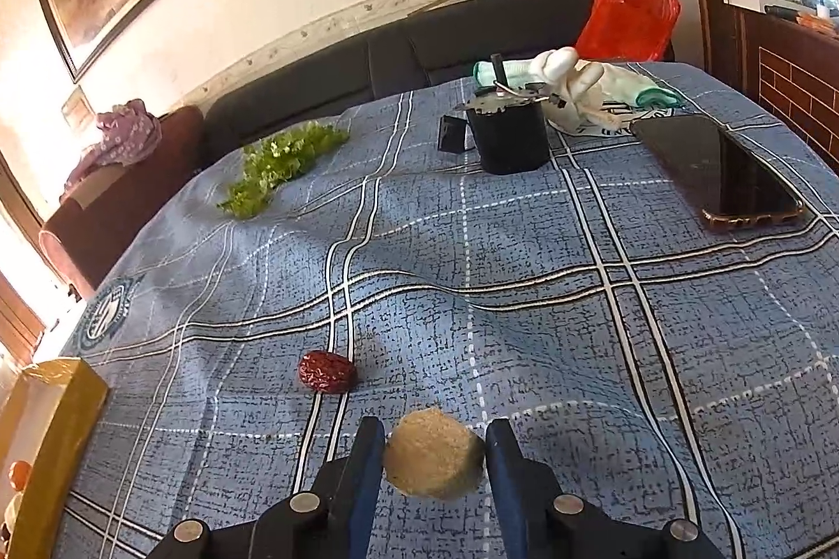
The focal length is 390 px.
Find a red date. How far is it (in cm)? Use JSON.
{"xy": [327, 372], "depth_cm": 18.2}
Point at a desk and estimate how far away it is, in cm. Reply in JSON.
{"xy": [629, 334], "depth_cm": 15.3}
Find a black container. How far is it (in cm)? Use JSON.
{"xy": [511, 136], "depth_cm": 25.1}
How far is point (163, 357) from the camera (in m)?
0.257
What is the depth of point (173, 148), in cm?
127.7
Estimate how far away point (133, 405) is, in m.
0.235
